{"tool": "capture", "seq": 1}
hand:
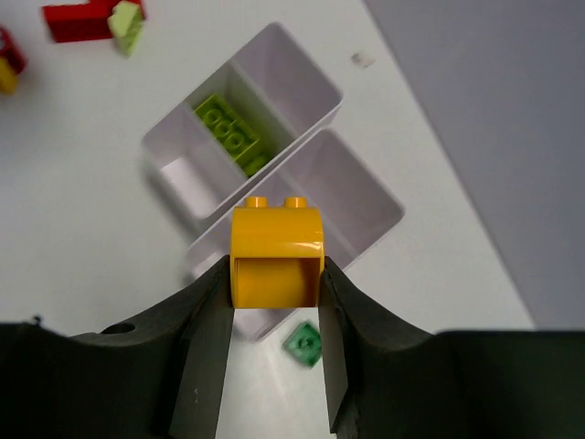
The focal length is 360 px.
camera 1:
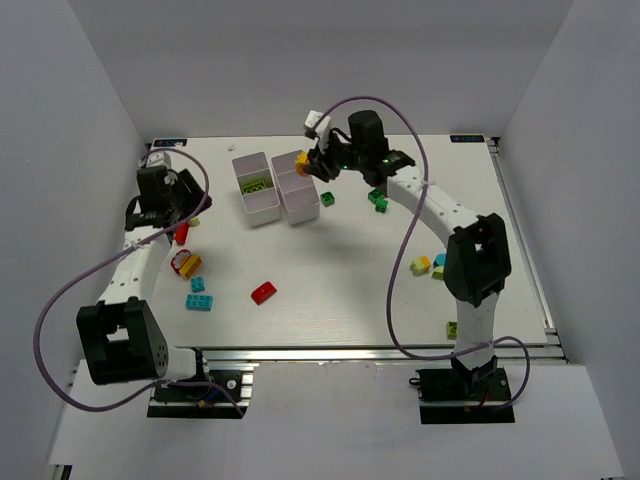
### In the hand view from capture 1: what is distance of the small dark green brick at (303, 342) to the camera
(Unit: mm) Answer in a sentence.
From the lens, the small dark green brick at (303, 342) is about 346mm away.

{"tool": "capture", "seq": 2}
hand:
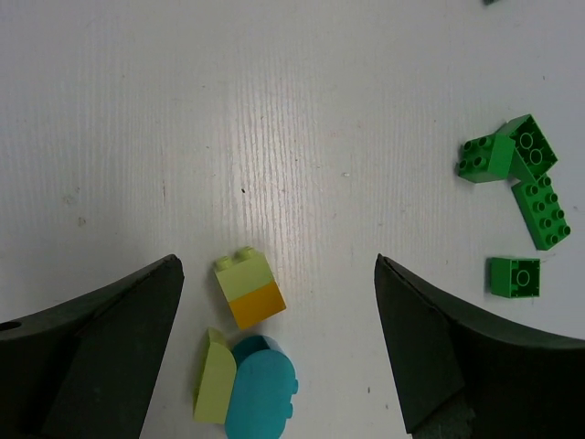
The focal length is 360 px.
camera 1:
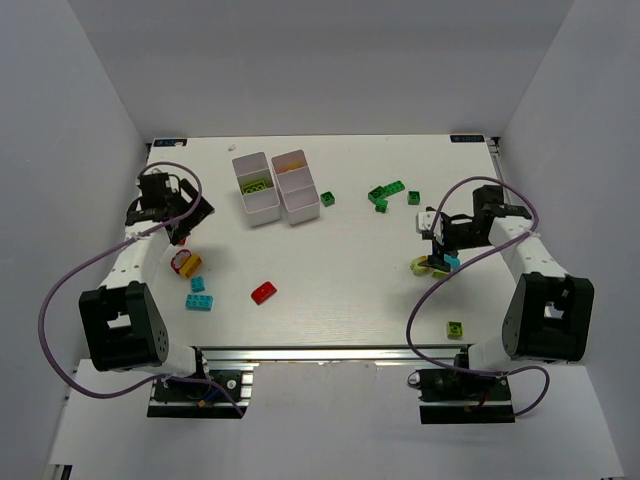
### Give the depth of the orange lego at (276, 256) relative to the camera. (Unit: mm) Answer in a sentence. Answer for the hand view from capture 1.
The camera is separated from the orange lego at (276, 256) by 124mm.

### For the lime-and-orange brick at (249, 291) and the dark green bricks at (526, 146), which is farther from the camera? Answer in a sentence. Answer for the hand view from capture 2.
From the camera's viewpoint, the farther of the lime-and-orange brick at (249, 291) and the dark green bricks at (526, 146) is the dark green bricks.

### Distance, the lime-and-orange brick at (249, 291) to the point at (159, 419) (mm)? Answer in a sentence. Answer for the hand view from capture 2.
The distance from the lime-and-orange brick at (249, 291) to the point at (159, 419) is 108mm.

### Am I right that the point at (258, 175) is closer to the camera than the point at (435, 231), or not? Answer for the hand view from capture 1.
Yes

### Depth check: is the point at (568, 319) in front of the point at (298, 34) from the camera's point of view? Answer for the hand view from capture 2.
No

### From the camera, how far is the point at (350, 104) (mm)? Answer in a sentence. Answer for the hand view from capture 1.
Along the camera's viewing axis, the point at (350, 104) is 460mm out.

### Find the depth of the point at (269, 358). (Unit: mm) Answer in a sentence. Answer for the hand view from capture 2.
Relative to the camera, the point at (269, 358) sits at a depth of 220mm.

